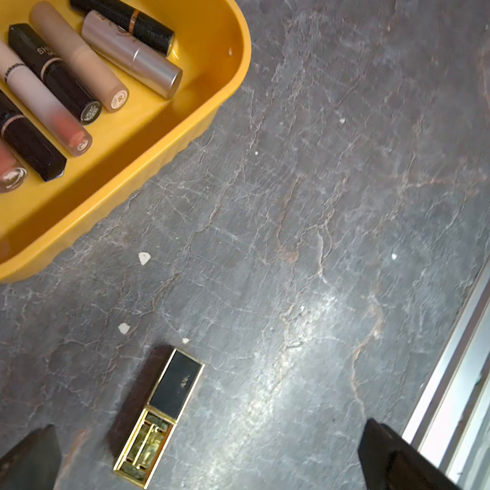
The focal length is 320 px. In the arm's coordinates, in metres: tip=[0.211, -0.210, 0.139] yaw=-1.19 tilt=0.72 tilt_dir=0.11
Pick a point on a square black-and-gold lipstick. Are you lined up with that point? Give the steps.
Square black-and-gold lipstick: at (159, 416)
Spot straight below the gripper: (170, 387)
Error right in the image ≈ -0.006 m
Error up in the image ≈ -0.016 m
Image right, in the arm's axes = (cos(yaw), sin(yaw)) = (cos(-1.19), sin(-1.19)) = (0.372, -0.928)
Image up, in the arm's axes = (-sin(yaw), cos(yaw)) = (0.928, 0.372)
Move = error right * image right + error up * image up = -0.006 * (0.372, -0.928) + (-0.016) * (0.928, 0.372) = (-0.017, 0.000) m
Target = tip + move = (0.211, -0.210) + (-0.017, 0.000) = (0.194, -0.210) m
Distance to move = sqrt((-0.017)^2 + 0.000^2) = 0.017 m
Lined up (within 0.02 m)? 0.017 < 0.02, so yes
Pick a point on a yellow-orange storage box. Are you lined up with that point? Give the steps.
Yellow-orange storage box: at (103, 201)
Spot straight below the gripper: (170, 387)
Error right in the image ≈ -0.042 m
Error up in the image ≈ 0.094 m
Image right, in the arm's axes = (cos(yaw), sin(yaw)) = (cos(-1.19), sin(-1.19)) = (0.372, -0.928)
Image up, in the arm's axes = (-sin(yaw), cos(yaw)) = (0.928, 0.372)
Move = error right * image right + error up * image up = -0.042 * (0.372, -0.928) + 0.094 * (0.928, 0.372) = (0.072, 0.074) m
Target = tip + move = (0.211, -0.210) + (0.072, 0.074) = (0.283, -0.136) m
Distance to move = sqrt(0.072^2 + 0.074^2) = 0.103 m
Lined up (within 0.02 m)? 0.103 >= 0.02, so no
